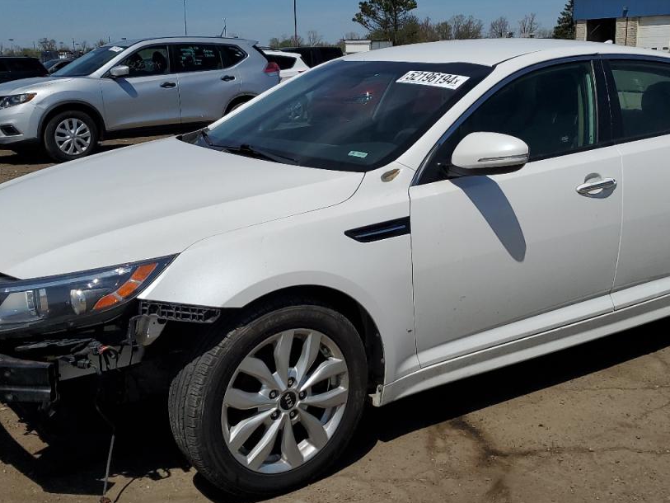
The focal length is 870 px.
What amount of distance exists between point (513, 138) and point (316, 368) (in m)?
1.24

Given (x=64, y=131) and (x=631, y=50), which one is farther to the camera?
(x=64, y=131)

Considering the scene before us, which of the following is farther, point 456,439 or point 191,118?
point 191,118

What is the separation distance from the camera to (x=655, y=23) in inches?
2215

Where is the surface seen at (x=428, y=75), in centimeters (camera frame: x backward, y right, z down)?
(-413, 45, -84)

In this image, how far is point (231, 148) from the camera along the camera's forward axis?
4.27m

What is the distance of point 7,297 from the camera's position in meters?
3.07

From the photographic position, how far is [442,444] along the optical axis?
12.7ft

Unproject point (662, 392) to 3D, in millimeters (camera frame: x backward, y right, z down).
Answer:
(-4381, 1666, 718)

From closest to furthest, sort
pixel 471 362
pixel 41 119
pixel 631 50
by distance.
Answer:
pixel 471 362 → pixel 631 50 → pixel 41 119

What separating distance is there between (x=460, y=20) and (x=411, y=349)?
55.4m

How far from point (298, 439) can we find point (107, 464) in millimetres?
762

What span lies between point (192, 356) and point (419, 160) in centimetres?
125

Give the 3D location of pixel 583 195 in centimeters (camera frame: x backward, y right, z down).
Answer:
(-405, 117, -26)

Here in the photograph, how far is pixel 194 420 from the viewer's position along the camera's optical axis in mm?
3117

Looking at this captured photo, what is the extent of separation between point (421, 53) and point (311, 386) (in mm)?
2004

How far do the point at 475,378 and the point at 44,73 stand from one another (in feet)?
81.4

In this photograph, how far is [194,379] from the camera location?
3107 millimetres

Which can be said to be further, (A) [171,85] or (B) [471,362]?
(A) [171,85]

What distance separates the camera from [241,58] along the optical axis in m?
13.6

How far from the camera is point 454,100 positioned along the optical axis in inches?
152

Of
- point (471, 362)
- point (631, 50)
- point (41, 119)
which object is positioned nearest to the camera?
point (471, 362)

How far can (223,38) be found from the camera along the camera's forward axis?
13601mm
